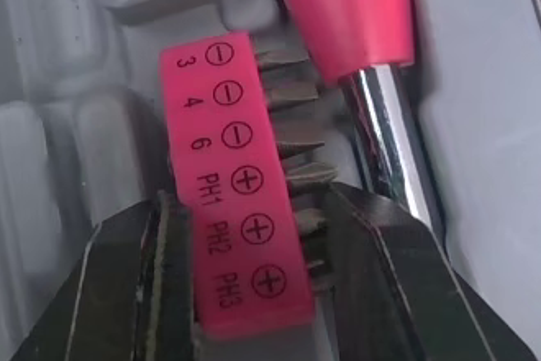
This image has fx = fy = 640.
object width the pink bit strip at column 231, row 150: 1.6 centimetres
